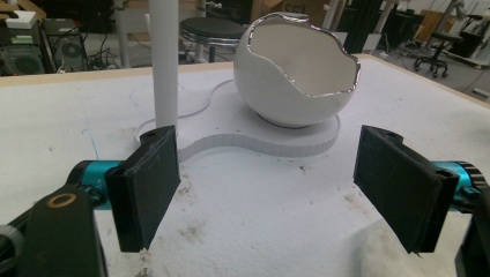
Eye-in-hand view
> Does the white bowl at x=296, y=70 stretch wider than 0.073 metres?
yes
> How far is the white post at x=165, y=52 to the white bowl at x=296, y=70? Measure in m. Tell me briefly.
It comes to 0.188 metres.
> Which is nearest the camera out of the white bowl at x=296, y=70 and the white post at x=165, y=52? Tell me briefly.
the white post
